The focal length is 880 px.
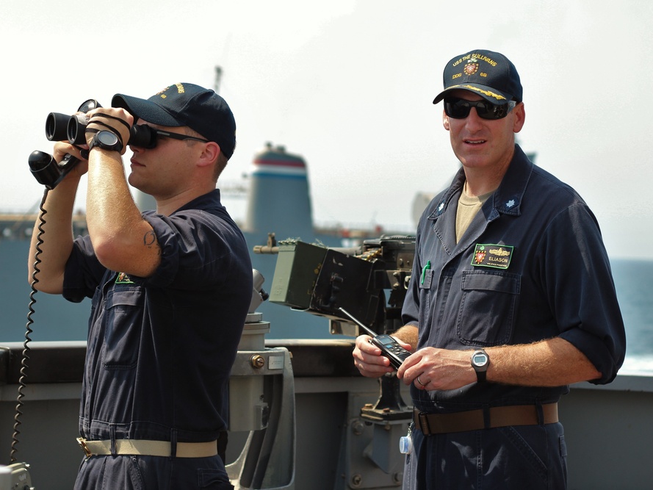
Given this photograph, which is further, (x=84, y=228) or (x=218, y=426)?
(x=84, y=228)

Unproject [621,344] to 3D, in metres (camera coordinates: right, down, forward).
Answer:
(0.72, 0.24, 2.15)

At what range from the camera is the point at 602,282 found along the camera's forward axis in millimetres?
2142

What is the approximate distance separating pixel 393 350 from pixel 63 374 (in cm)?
182

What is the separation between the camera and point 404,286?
371cm

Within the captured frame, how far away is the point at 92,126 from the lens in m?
2.15

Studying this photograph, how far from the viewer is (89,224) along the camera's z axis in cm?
203

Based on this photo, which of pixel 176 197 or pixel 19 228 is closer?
pixel 176 197

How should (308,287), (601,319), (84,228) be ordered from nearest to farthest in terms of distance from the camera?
(601,319), (308,287), (84,228)

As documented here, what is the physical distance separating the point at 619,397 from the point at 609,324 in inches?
91.2

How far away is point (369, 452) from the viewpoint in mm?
4007

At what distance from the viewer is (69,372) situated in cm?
361

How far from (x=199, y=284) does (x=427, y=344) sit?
0.67 m

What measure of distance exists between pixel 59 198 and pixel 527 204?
1345mm

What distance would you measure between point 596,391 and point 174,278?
112 inches

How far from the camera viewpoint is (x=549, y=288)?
218cm

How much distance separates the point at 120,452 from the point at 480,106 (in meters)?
1.28

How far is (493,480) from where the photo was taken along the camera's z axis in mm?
2165

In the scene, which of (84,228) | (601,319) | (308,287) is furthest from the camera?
(84,228)

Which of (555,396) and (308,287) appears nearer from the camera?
(555,396)

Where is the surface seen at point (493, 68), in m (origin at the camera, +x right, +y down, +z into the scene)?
(0.45, -0.48, 2.37)

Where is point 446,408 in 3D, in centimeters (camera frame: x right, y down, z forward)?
(31, 42, 227)

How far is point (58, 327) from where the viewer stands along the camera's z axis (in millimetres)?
25408
